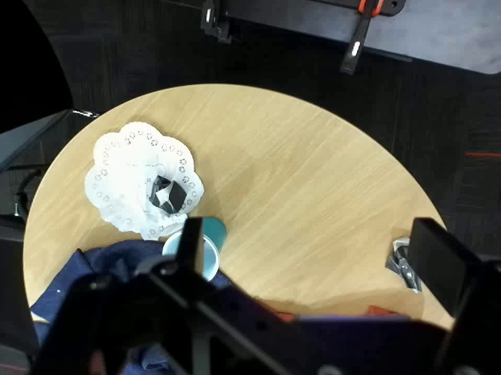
If the arm on the image's left takes whichever of the two is further left, which does it take, the light blue cup or the white paper doily?
the white paper doily

If the robot pushed the white paper doily sideways toward the light blue cup, would it push to the left or right, as seen by the camera?
right

